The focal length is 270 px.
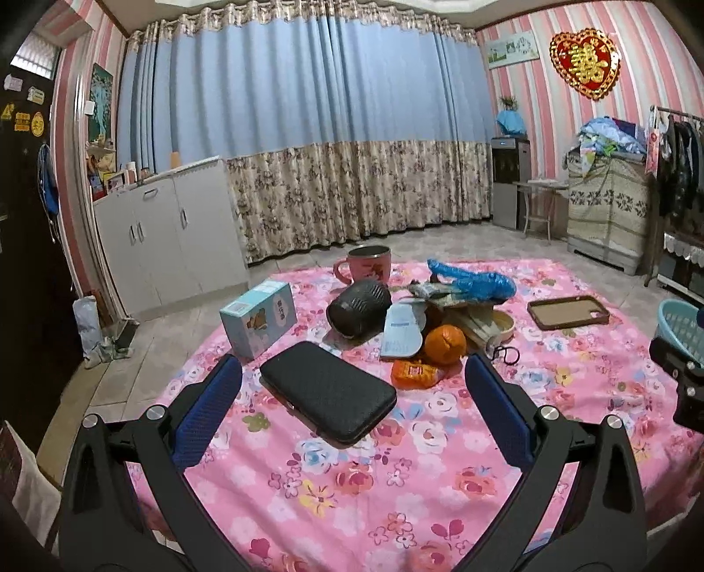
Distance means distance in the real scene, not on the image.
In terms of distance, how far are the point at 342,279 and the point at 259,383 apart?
0.880 ft

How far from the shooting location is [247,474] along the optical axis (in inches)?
7.03

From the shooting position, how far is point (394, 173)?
98.63 inches

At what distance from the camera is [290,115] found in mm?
1985

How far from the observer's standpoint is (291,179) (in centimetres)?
220.2

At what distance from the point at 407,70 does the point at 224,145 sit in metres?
1.946

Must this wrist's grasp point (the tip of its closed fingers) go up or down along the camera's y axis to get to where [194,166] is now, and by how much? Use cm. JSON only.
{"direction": "up", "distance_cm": 72.2}

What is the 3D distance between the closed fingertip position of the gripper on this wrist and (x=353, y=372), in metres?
0.168

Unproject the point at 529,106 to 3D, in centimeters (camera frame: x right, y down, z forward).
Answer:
(195.3, -191.9, 206.2)

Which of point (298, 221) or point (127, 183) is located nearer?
point (127, 183)

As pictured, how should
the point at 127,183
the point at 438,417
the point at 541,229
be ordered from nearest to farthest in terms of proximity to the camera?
1. the point at 438,417
2. the point at 127,183
3. the point at 541,229

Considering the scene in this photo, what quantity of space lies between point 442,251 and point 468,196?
43.80 inches

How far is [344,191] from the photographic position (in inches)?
94.16

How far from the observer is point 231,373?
0.097 m

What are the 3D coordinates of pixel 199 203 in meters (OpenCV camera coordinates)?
(-0.943, -0.475, 1.445)

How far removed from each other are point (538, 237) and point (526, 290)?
2458mm

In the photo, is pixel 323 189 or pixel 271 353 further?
pixel 323 189

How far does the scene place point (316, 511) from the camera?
0.149 m

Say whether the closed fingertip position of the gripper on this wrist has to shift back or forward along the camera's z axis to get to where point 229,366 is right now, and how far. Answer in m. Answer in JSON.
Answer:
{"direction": "back", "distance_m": 0.034}

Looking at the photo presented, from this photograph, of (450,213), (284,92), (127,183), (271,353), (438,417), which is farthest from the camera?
(450,213)

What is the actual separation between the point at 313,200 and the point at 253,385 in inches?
87.63

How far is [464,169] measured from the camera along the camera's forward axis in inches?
104.84

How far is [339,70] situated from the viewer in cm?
193.8

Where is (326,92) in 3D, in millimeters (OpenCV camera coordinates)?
(-227, -1667, 1993)

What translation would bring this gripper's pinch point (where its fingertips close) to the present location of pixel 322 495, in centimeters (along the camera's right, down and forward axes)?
(-2.3, 13.5, 3.3)

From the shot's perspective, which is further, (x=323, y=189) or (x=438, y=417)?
(x=323, y=189)

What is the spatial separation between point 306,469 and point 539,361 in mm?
283
